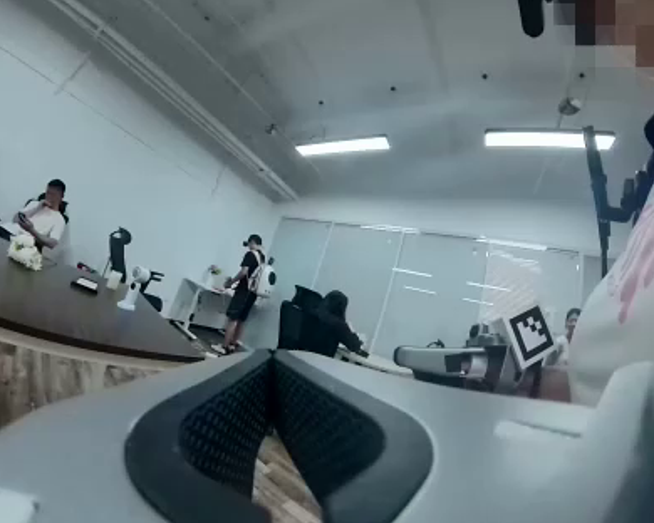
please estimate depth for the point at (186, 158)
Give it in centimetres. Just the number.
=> 299.0
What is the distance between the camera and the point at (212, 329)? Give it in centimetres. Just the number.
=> 384.3
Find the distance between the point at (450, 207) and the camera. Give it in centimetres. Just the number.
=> 332.9
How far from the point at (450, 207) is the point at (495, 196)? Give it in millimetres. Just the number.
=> 611
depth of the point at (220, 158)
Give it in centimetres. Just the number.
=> 347.8
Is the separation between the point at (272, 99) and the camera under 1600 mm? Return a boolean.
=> false
